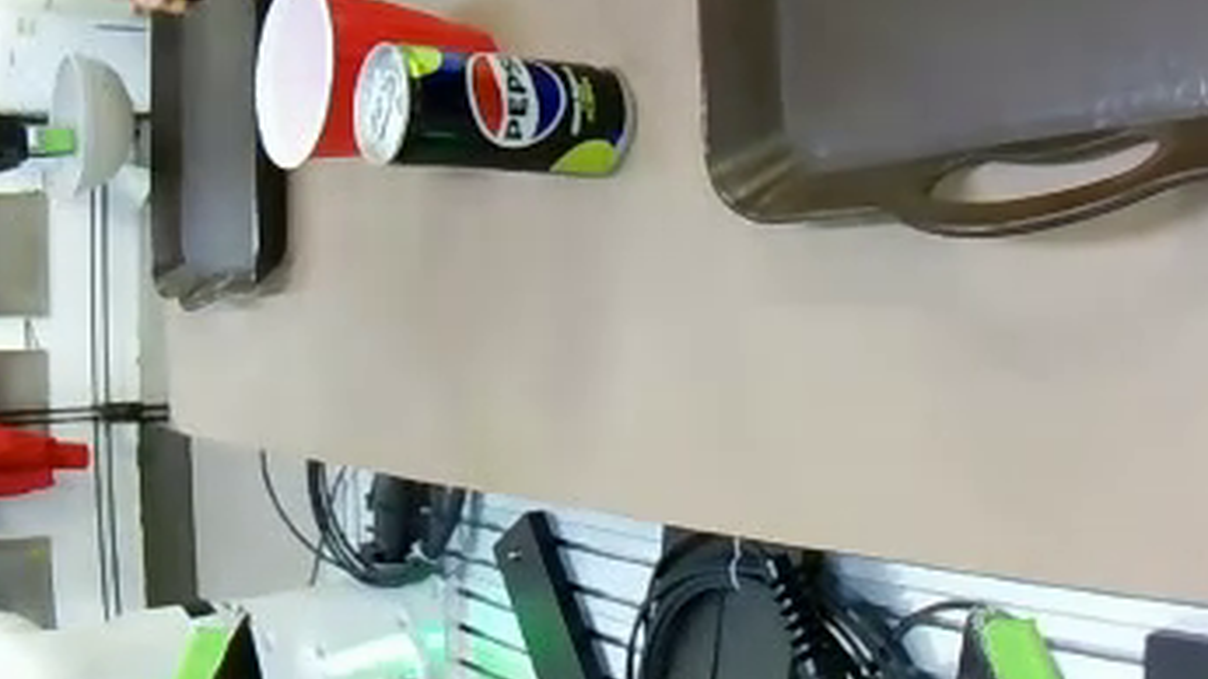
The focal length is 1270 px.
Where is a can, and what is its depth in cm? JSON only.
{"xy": [425, 103], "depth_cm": 50.7}
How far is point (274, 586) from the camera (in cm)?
328.5
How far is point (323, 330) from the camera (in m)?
0.853
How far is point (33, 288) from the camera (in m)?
3.836
